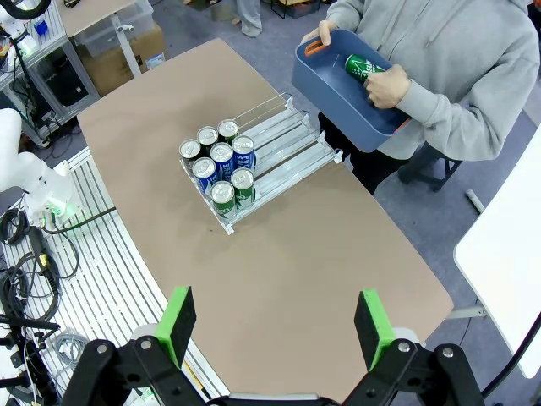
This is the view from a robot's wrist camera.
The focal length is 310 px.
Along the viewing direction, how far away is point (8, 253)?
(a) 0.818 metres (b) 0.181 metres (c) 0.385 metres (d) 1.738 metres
(a)
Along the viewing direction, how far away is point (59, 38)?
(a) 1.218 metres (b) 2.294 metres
(a)
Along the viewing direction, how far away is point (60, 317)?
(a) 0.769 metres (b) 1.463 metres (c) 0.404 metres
(a)
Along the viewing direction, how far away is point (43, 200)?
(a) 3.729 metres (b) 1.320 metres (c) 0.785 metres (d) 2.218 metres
(c)
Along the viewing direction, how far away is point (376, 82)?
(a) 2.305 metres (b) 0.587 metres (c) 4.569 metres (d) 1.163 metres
(b)
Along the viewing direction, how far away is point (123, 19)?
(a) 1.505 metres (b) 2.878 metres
(a)
